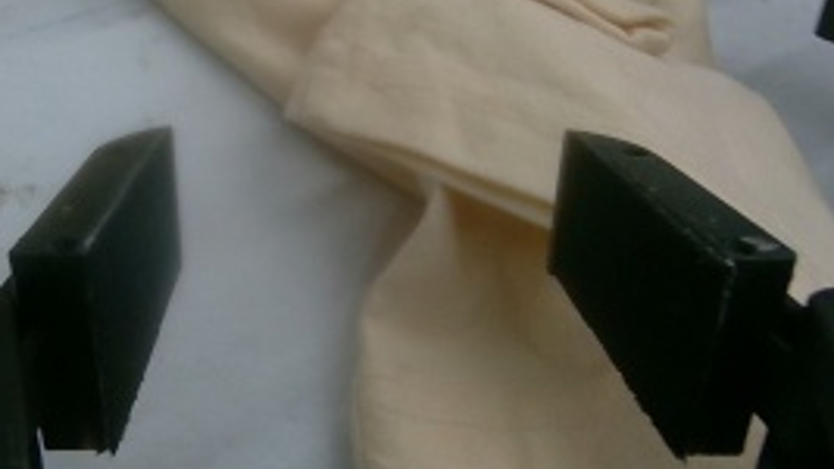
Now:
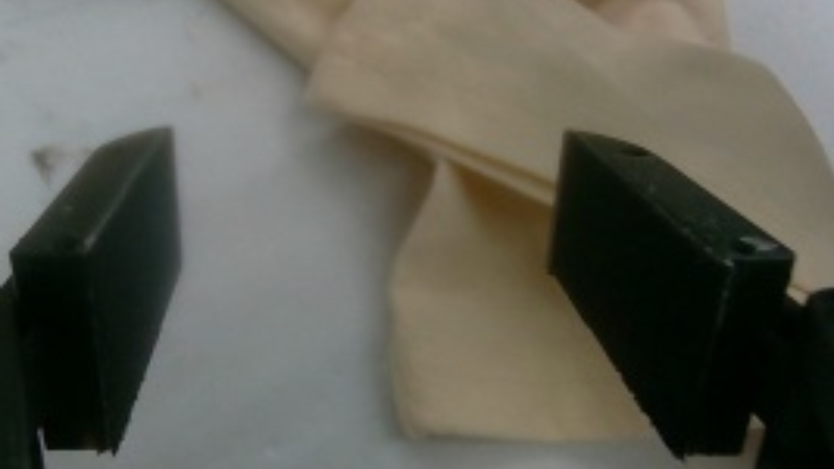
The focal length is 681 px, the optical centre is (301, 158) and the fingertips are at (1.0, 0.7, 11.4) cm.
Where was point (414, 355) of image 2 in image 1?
[377, 395]
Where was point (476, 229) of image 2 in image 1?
[455, 264]
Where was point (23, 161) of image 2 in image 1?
out of view
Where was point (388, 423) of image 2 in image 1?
out of view
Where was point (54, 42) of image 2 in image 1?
[0, 71]
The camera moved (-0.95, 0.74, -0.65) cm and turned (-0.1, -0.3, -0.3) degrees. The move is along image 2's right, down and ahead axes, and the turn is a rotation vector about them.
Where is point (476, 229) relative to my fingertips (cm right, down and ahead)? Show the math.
Same point in image 1: (455, 264)
Lens distortion: small
Without the rotation = (455, 264) rotated by (0.1, 0.3, 0.3) degrees = (458, 264)
Disparity in y = 264 - 229 = 35 px
Pixels from centre = 264 - 158 = 106 px
Depth = (focal length * move down - pixels from centre * move ahead) / disparity = (681 * 0.74 - 106 * (-0.65)) / 35 = (503.94 - (-68.9)) / 35 = 572.84 / 35 = 16.4 cm
Right of the camera = (x - centre x) * depth / focal length = (476 - 301) * 16.4 / 681 = 4.2 cm
Down from the camera = (y - centre y) * depth / focal length = (229 - 158) * 16.4 / 681 = 1.7 cm
Offset = (right, down, depth) - fingertips = (4.2, 1.7, 16.4) - (1.0, 0.7, 11.4) = (3.2, 1.0, 5.0) cm
If I closed now, would that point be between the fingertips? no
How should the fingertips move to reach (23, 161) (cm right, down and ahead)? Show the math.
Same point in image 1: out of view, so can't triangulate
Estimated depth: about 15.2 cm
Right of the camera = (x - centre x) * depth / focal length = (23 - 301) * 15.2 / 681 = -6.2 cm
Down from the camera = (y - centre y) * depth / focal length = (161 - 158) * 15.2 / 681 = 0.1 cm
Offset = (right, down, depth) - fingertips = (-6.2, 0.1, 15.2) - (1.0, 0.7, 11.4) = (-7.2, -0.6, 3.8) cm
If I closed now, would that point be between the fingertips? no
